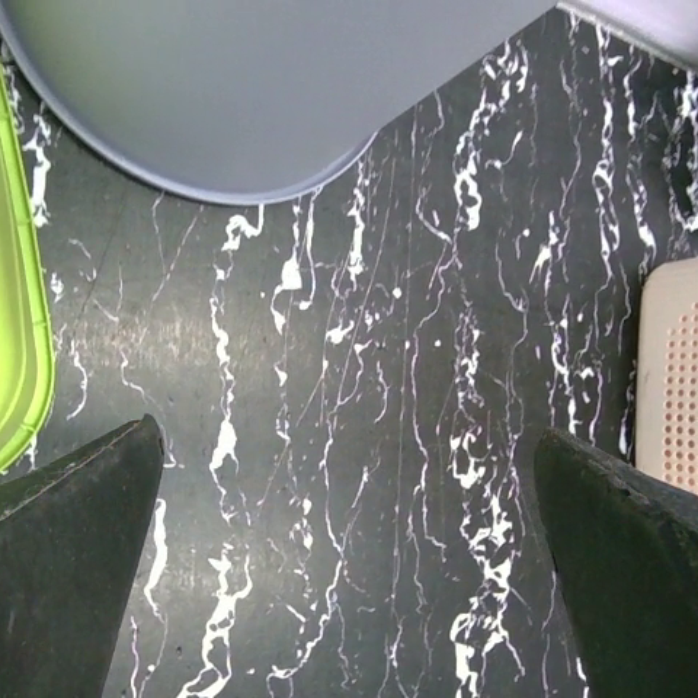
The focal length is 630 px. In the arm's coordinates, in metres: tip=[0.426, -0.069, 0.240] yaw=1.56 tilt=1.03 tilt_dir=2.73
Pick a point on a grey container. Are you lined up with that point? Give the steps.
Grey container: at (233, 95)
Spot straight below the gripper: (123, 402)
Gap right in the picture ≈ 0.018 m
Gap up in the picture ≈ 0.130 m
Picture right, in the arm's axes = (cos(yaw), sin(yaw)) = (cos(1.56), sin(1.56)) = (0.011, 1.000)
Picture up, in the arm's axes = (-sin(yaw), cos(yaw)) = (-1.000, 0.011)
Move = gap right · picture right + gap up · picture up = 0.018 · (0.011, 1.000) + 0.130 · (-1.000, 0.011) = (-0.130, 0.019) m
Goal = tip + move = (0.426, -0.069) + (-0.130, 0.019) = (0.296, -0.050) m
Distance to move = √((-0.130)² + 0.019²) = 0.131 m
Lined up (within 0.02 m)? 0.131 ≥ 0.02, so no
